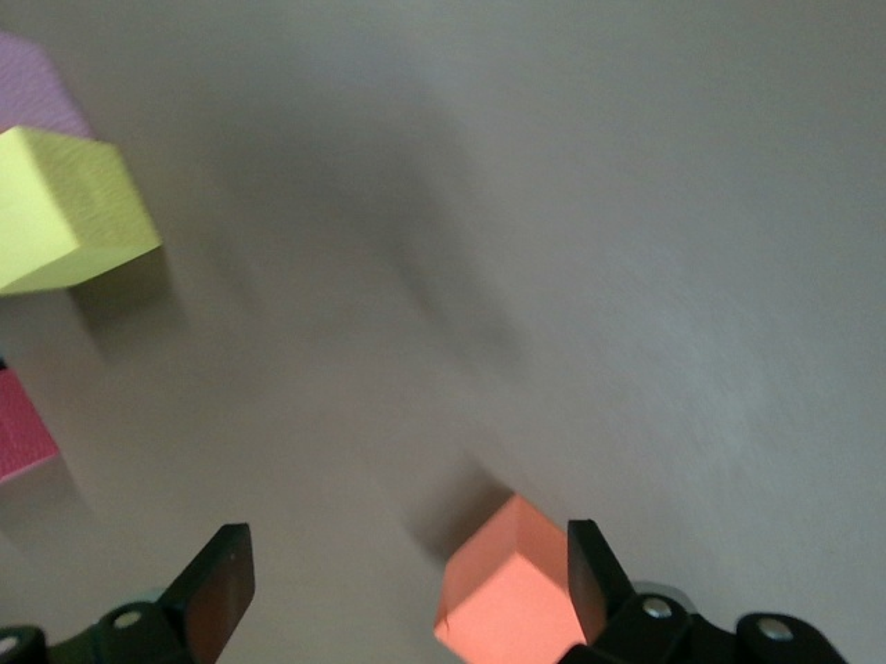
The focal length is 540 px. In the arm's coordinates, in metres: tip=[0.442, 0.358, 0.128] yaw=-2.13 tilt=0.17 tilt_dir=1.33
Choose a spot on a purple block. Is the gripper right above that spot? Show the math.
Purple block: at (35, 100)
Where the gripper would land: (462, 403)
Offset right in the picture ≈ -0.211 m
Offset up in the picture ≈ 0.160 m
Picture right, in the arm's axes = (cos(yaw), sin(yaw)) = (cos(-2.13), sin(-2.13)) = (-0.531, -0.848)
Picture up, in the arm's axes = (-sin(yaw), cos(yaw)) = (0.848, -0.531)
Move = offset right × picture right + offset up × picture up = -0.211 × (-0.531, -0.848) + 0.160 × (0.848, -0.531) = (0.248, 0.094) m
Target = tip + move = (0.442, 0.358) + (0.248, 0.094) = (0.690, 0.452) m
Length of the move = √(0.248² + 0.094²) = 0.265 m
Lined up (within 0.02 m)? 0.265 ≥ 0.02, so no
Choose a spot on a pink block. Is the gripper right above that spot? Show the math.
Pink block: at (25, 441)
Where the gripper would land: (462, 403)
Offset right in the picture ≈ -0.259 m
Offset up in the picture ≈ -0.027 m
Picture right, in the arm's axes = (cos(yaw), sin(yaw)) = (cos(-2.13), sin(-2.13)) = (-0.531, -0.848)
Picture up, in the arm's axes = (-sin(yaw), cos(yaw)) = (0.848, -0.531)
Move = offset right × picture right + offset up × picture up = -0.259 × (-0.531, -0.848) + (-0.027) × (0.848, -0.531) = (0.115, 0.234) m
Target = tip + move = (0.442, 0.358) + (0.115, 0.234) = (0.557, 0.592) m
Length of the move = √(0.115² + 0.234²) = 0.261 m
Lined up (within 0.02 m)? 0.261 ≥ 0.02, so no
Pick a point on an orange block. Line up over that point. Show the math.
Orange block: at (505, 607)
Where the gripper would land: (462, 403)
Offset right in the picture ≈ 0.027 m
Offset up in the picture ≈ -0.082 m
Picture right, in the arm's axes = (cos(yaw), sin(yaw)) = (cos(-2.13), sin(-2.13)) = (-0.531, -0.848)
Picture up, in the arm's axes = (-sin(yaw), cos(yaw)) = (0.848, -0.531)
Move = offset right × picture right + offset up × picture up = 0.027 × (-0.531, -0.848) + (-0.082) × (0.848, -0.531) = (-0.084, 0.021) m
Target = tip + move = (0.442, 0.358) + (-0.084, 0.021) = (0.358, 0.379) m
Length of the move = √((-0.084)² + 0.021²) = 0.087 m
Already lined up (within 0.02 m)? 0.087 ≥ 0.02, so no
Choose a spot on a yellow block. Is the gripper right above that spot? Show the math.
Yellow block: at (75, 220)
Where the gripper would land: (462, 403)
Offset right in the picture ≈ -0.175 m
Offset up in the picture ≈ 0.099 m
Picture right, in the arm's axes = (cos(yaw), sin(yaw)) = (cos(-2.13), sin(-2.13)) = (-0.531, -0.848)
Picture up, in the arm's axes = (-sin(yaw), cos(yaw)) = (0.848, -0.531)
Move = offset right × picture right + offset up × picture up = -0.175 × (-0.531, -0.848) + 0.099 × (0.848, -0.531) = (0.177, 0.096) m
Target = tip + move = (0.442, 0.358) + (0.177, 0.096) = (0.619, 0.454) m
Length of the move = √(0.177² + 0.096²) = 0.201 m
Lined up (within 0.02 m)? 0.201 ≥ 0.02, so no
